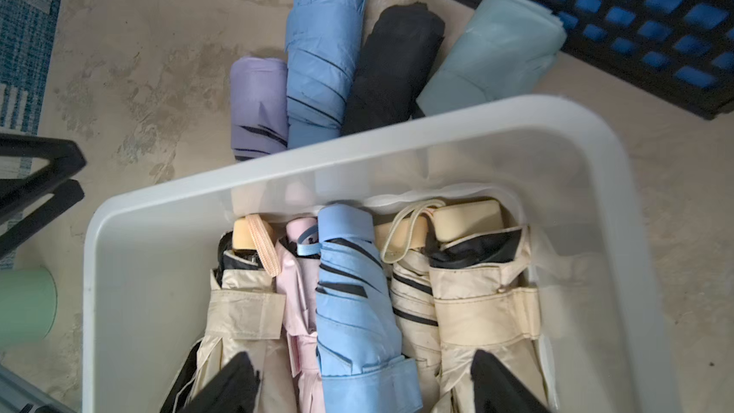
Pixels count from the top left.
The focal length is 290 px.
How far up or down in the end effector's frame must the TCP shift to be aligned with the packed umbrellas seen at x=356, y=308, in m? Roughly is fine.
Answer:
down 0.05
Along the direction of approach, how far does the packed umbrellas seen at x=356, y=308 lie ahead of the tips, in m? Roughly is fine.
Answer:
0.08
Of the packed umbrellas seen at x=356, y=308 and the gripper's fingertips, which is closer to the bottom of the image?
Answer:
the gripper's fingertips
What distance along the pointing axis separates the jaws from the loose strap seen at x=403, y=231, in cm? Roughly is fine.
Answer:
14
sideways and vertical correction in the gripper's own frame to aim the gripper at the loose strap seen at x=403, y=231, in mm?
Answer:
right 31 and down 34
